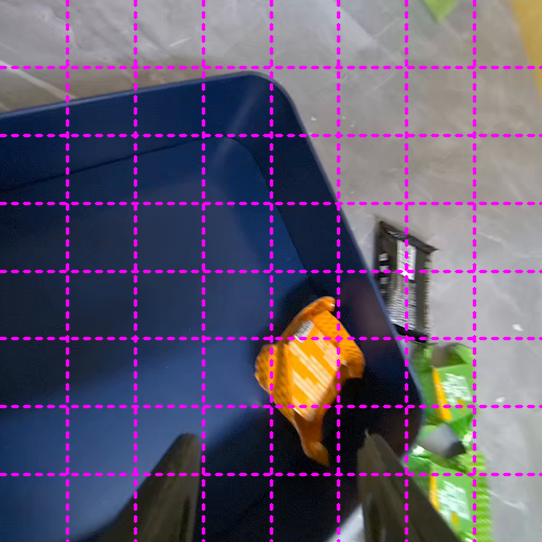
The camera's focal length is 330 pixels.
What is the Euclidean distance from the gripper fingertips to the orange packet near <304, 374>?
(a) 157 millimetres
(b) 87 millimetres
(b) 87 millimetres
